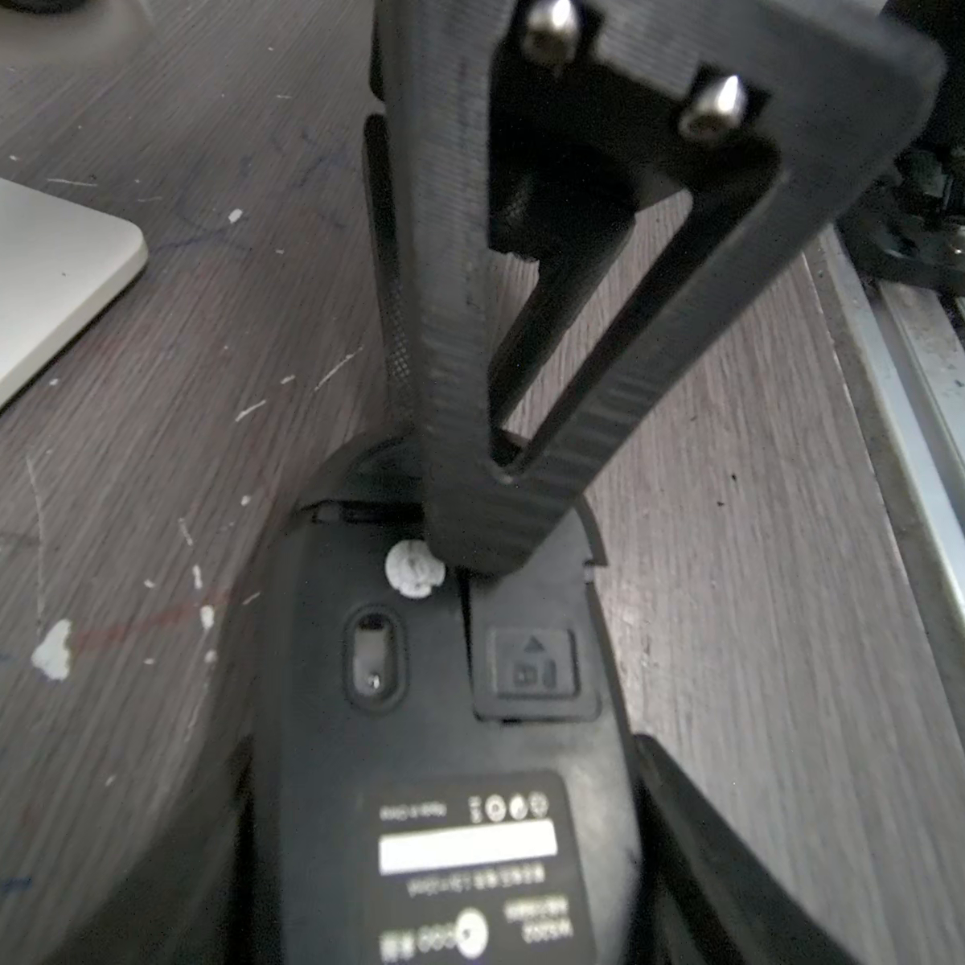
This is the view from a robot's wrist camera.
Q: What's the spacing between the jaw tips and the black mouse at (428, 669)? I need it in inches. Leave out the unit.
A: 1.1
